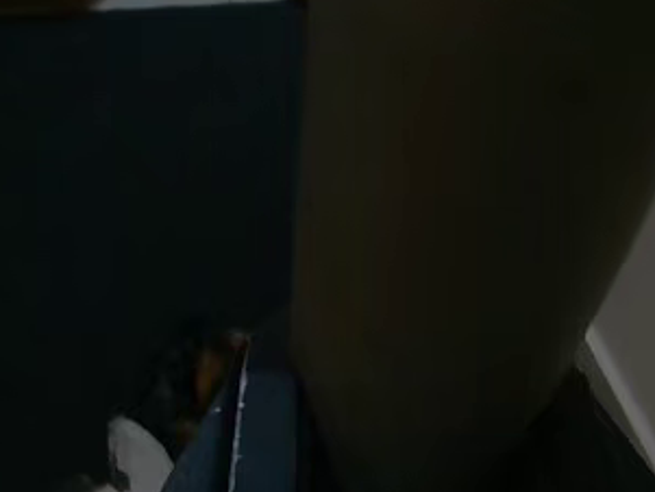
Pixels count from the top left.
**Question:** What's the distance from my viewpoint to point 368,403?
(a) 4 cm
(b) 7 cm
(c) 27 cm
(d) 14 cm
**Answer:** b

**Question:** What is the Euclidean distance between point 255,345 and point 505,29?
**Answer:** 4 cm

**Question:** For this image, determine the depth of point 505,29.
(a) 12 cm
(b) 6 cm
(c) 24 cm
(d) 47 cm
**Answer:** b

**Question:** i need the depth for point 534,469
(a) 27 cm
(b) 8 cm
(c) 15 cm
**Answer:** b

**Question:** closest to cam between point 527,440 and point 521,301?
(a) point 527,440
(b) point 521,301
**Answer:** b

